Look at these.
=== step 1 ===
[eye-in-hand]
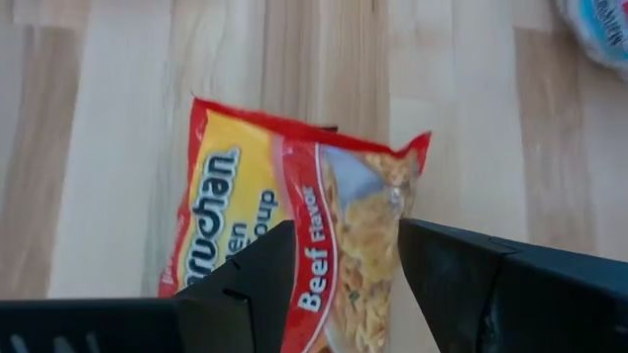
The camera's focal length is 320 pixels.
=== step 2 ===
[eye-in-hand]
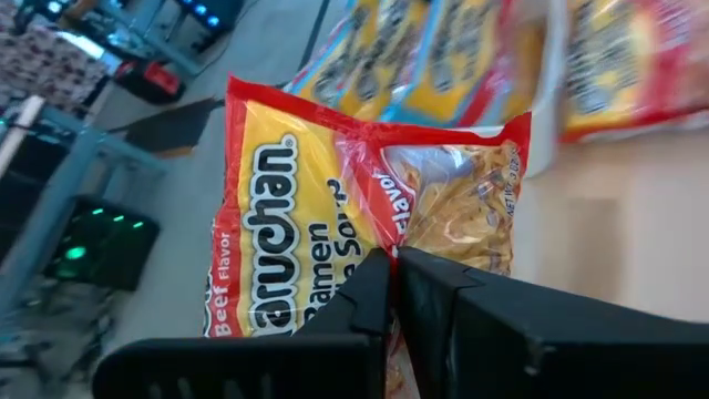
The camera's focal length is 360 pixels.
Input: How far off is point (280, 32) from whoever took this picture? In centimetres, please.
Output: 241.0 cm.
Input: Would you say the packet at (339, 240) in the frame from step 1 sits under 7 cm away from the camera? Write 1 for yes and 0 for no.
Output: 0
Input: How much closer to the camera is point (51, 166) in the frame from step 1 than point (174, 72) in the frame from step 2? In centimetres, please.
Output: 265.5 cm.
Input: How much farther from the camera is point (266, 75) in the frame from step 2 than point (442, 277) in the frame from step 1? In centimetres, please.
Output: 220.4 cm.
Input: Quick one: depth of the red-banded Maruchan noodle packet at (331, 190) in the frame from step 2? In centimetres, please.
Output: 11.8 cm.
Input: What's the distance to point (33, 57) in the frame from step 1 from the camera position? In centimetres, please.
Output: 17.6 cm.
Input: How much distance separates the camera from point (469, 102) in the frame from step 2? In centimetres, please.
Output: 23.0 cm.
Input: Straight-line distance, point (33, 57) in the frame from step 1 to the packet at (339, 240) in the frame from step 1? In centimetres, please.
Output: 19.3 cm.
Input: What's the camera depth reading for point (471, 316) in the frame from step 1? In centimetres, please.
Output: 6.5 cm.
